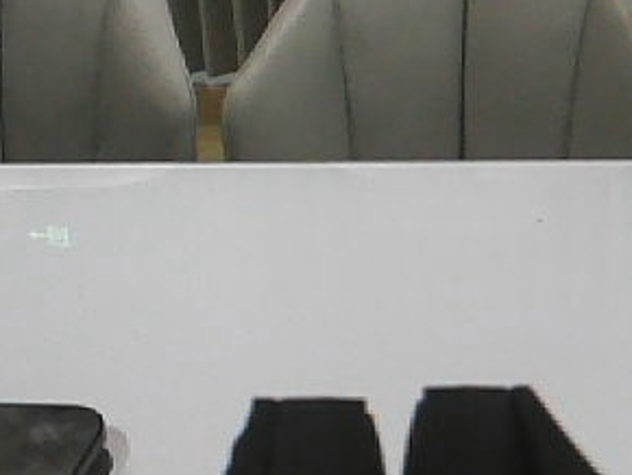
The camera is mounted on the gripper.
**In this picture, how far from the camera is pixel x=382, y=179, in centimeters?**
85.1 cm from the camera.

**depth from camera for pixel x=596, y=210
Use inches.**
Close to 30.0 in.

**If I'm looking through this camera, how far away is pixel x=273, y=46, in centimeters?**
About 112.2 cm.

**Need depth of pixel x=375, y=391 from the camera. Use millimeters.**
The camera is 553 mm from pixel x=375, y=391.

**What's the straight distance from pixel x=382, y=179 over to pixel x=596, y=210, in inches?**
They're about 6.9 in apart.

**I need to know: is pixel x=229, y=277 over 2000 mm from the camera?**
no

